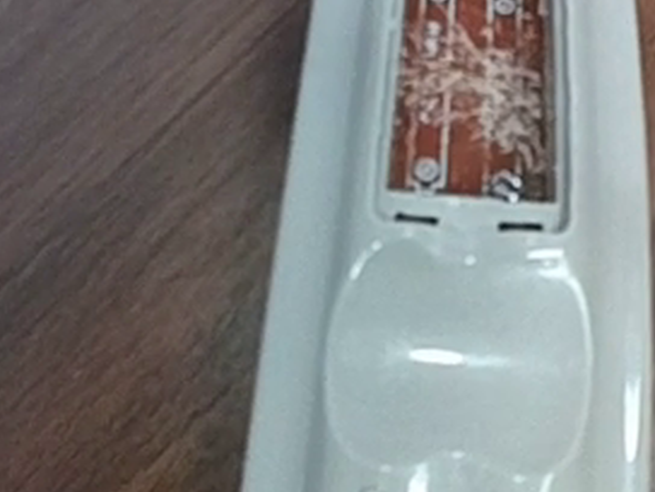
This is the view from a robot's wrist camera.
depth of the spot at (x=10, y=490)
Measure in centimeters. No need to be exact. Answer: Roughly 11cm.
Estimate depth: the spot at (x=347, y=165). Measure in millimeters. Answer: Looks like 102mm.
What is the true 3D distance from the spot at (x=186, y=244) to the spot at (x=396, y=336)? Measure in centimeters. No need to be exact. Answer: 4cm or so.
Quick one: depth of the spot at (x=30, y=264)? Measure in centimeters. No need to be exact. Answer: I'd estimate 12cm.
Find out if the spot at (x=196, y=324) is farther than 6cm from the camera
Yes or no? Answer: Yes.
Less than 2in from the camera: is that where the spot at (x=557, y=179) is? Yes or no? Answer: No.
